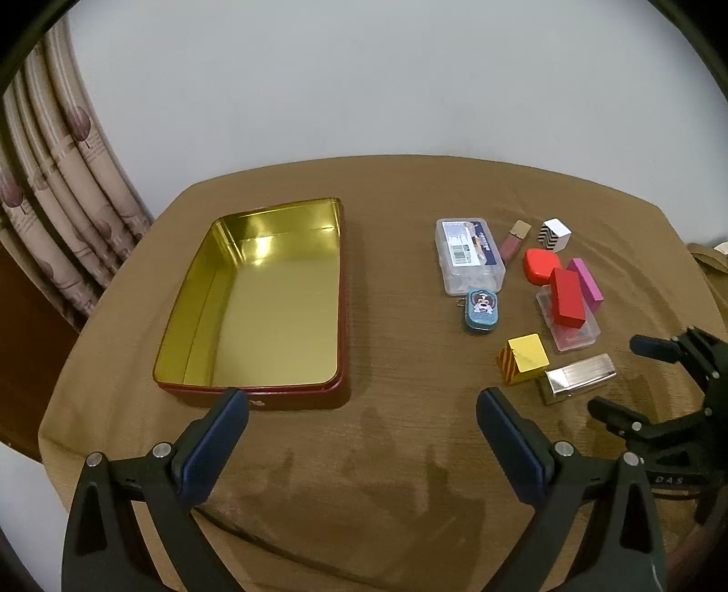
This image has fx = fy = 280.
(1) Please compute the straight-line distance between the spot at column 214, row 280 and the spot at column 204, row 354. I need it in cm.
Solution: 10.2 centimetres
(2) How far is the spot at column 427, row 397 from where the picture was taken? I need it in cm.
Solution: 22.1 centimetres
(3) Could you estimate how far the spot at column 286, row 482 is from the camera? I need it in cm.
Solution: 18.9 centimetres
